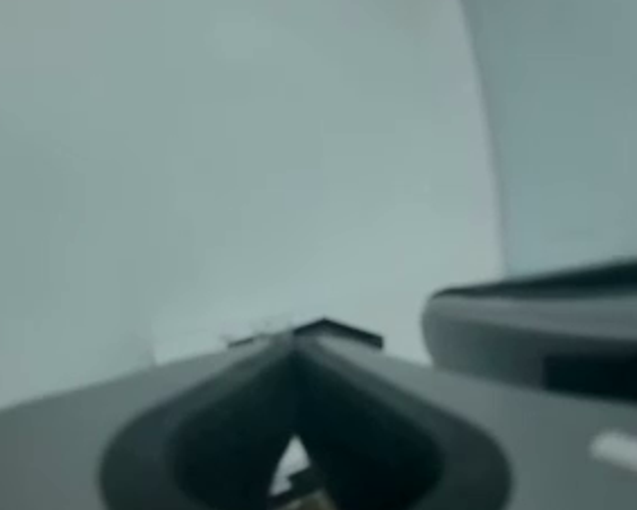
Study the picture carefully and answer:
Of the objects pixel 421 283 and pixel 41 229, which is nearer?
pixel 41 229

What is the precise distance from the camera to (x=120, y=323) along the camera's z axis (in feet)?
2.709

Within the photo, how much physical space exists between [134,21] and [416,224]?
4.008ft

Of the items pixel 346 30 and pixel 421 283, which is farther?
pixel 421 283

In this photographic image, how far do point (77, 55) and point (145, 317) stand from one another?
0.730m

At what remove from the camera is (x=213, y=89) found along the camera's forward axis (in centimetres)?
87.3

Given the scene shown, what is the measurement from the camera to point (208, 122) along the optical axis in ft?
2.888

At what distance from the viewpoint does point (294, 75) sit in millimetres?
1003

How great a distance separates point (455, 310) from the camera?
4.40 inches

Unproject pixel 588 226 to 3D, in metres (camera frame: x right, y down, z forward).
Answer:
(0.855, -0.050, 0.944)

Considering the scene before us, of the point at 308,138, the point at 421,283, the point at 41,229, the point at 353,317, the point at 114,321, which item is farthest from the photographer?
the point at 421,283

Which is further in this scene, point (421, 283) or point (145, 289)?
point (421, 283)

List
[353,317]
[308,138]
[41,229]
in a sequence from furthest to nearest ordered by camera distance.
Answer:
[353,317] > [308,138] > [41,229]

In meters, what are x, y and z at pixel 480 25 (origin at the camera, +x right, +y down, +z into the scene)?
(0.639, -0.834, 1.041)

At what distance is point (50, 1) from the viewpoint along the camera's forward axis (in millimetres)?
588

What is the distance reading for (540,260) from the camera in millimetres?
1101

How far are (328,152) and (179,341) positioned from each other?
0.741m

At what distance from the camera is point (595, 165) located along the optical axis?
0.880m

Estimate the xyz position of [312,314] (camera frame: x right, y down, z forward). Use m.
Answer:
(-0.017, 0.196, 1.129)

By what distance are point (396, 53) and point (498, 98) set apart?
456 mm

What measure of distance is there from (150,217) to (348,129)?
72.2 cm

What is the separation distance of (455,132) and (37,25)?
4.775 feet

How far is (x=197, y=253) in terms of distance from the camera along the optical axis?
0.913 meters
